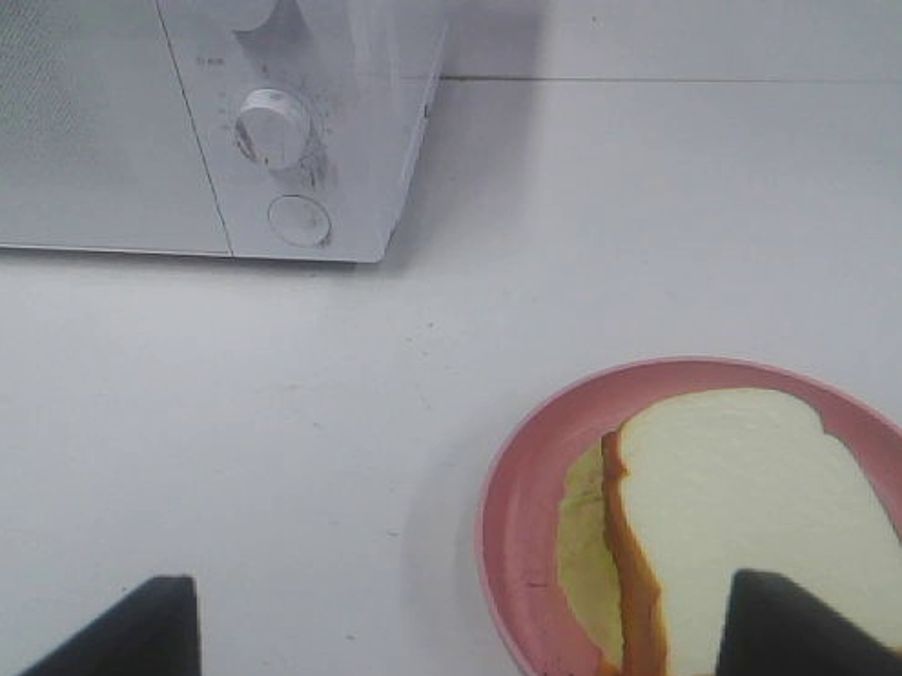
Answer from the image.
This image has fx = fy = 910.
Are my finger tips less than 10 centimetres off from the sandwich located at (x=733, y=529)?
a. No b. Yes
a.
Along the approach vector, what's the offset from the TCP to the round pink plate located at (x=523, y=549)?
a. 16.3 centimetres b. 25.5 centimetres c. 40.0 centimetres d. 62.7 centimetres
b.
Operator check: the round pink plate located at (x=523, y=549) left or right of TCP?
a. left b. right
b.
